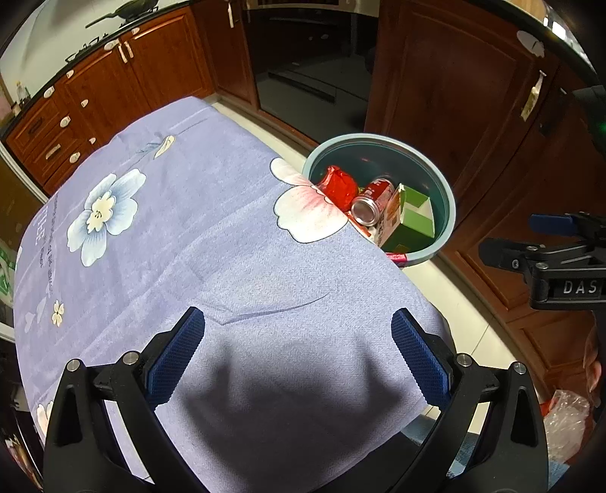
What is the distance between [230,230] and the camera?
0.21 meters

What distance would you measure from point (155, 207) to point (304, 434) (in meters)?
0.27

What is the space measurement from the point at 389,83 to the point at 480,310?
759 mm

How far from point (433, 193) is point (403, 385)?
0.31 metres

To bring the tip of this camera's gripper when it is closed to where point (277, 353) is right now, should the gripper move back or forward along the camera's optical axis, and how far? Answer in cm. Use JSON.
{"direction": "forward", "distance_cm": 3.1}

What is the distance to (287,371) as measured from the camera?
155 mm

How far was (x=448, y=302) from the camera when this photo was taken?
62.8 cm

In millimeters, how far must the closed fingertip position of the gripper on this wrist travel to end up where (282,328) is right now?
49

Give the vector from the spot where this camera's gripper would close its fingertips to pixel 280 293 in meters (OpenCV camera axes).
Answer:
(-0.012, 0.003, 0.052)

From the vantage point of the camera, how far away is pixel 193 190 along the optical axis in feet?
0.79

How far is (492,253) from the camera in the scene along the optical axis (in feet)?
0.36

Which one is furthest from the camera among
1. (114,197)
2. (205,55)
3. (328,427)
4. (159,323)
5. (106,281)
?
(205,55)

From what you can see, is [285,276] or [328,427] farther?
[285,276]

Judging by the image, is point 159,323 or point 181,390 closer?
point 181,390

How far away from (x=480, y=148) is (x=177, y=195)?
0.54m

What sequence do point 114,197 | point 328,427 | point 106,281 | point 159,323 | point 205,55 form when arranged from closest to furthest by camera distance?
point 328,427, point 159,323, point 106,281, point 114,197, point 205,55

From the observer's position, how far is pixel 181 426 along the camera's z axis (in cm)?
13.2

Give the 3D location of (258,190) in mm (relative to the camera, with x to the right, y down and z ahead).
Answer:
(-39, -58, 235)

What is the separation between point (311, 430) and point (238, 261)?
15.2 cm

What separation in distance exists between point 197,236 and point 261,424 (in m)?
0.18

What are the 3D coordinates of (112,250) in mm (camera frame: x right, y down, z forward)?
(-218, 4, 214)

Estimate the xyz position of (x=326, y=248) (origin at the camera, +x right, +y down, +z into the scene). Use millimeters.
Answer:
(26, 1, 198)

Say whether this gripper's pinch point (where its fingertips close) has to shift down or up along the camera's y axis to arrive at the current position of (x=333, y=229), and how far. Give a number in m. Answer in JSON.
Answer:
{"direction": "up", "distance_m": 0.050}

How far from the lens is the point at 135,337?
0.17m

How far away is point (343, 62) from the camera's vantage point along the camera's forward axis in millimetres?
457

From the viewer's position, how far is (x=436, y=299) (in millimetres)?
638

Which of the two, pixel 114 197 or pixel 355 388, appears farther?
pixel 114 197
